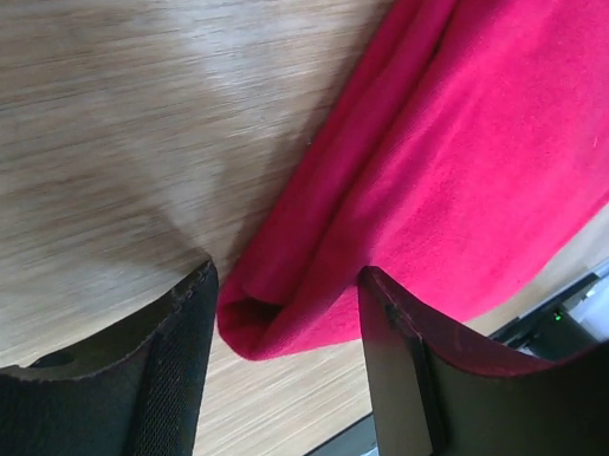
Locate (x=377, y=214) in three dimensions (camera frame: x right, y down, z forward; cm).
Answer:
(2.2, -0.4, 14.2)

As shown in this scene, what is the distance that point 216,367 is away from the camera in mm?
198

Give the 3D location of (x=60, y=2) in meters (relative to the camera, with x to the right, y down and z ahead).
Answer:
(-0.042, -0.039, 0.077)

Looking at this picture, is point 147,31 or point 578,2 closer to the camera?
point 147,31

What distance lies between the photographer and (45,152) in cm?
9.3

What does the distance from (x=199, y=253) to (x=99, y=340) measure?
58mm

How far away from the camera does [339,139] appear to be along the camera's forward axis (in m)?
0.130

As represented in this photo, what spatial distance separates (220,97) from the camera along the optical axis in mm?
108

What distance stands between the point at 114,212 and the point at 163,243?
0.80 inches

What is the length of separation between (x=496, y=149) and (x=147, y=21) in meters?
0.125

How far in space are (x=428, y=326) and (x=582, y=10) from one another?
0.378 feet

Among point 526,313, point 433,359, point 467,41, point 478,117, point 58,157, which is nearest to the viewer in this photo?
point 433,359

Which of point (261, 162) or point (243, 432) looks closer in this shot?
point (261, 162)

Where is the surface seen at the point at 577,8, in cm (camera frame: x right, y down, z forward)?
(8.2, -6.6, 13.7)

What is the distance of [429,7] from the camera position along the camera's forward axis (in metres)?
0.114

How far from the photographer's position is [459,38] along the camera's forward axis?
117 millimetres

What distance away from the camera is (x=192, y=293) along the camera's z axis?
4.48 inches

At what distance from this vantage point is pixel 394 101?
125 millimetres

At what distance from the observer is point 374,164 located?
133 mm

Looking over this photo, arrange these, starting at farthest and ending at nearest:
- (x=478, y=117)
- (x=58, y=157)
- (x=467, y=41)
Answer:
(x=478, y=117) > (x=467, y=41) > (x=58, y=157)

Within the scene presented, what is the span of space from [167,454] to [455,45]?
0.115 m

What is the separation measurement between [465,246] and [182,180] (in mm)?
125

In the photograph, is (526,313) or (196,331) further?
(526,313)
